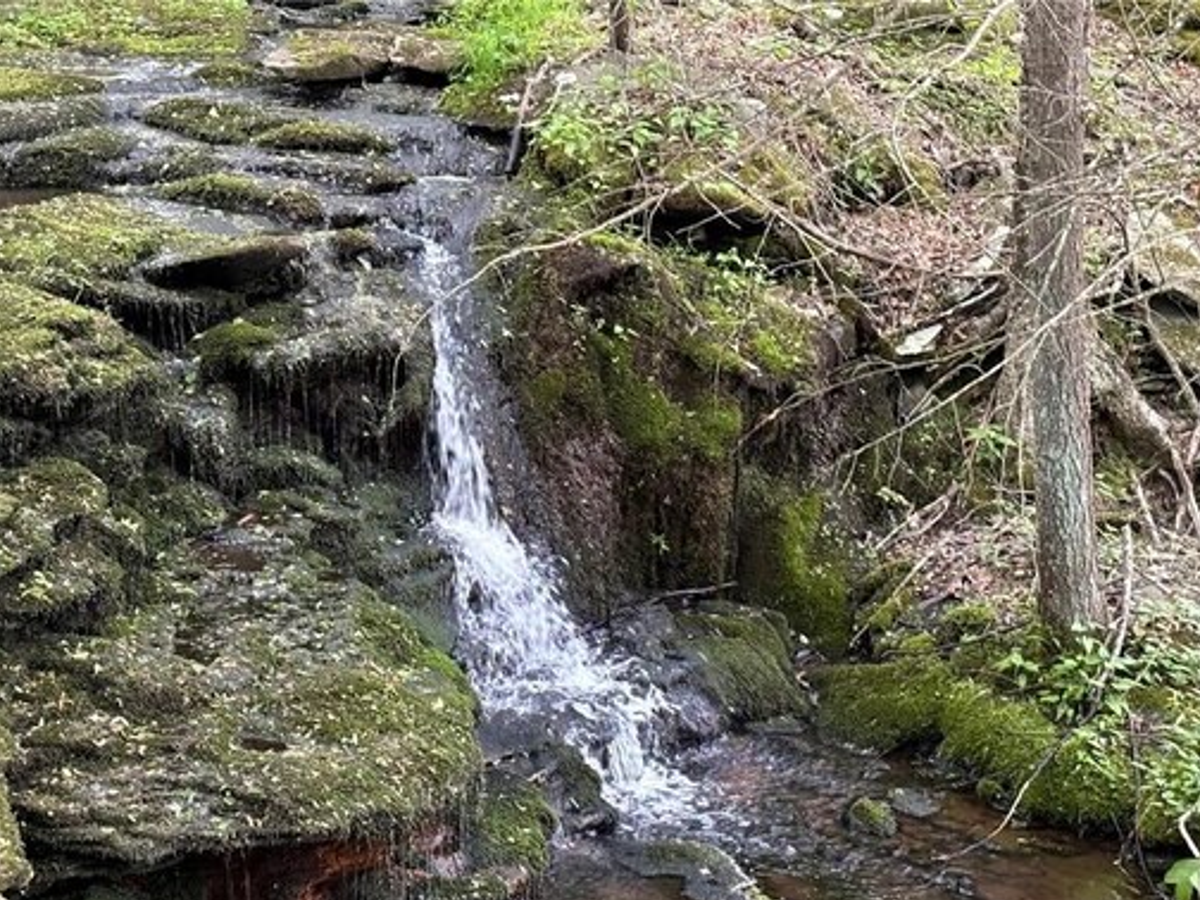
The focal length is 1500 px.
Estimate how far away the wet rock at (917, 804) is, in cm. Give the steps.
Opposite edges: (887, 796), (940, 810)
Real size ≈ 29.0 cm
Size in the image = √((940 − 887)² + (810 − 796)²) = 55 px
Distance = focal length × real size ÷ size in the image = 1500 × 29.0 ÷ 55 = 790.9 cm
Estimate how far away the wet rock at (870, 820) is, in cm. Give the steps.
Opposite edges: (844, 817), (896, 817)
Real size ≈ 26.5 cm
Size in the image = 896 − 844 = 52 px
Distance = focal length × real size ÷ size in the image = 1500 × 26.5 ÷ 52 = 764.4 cm
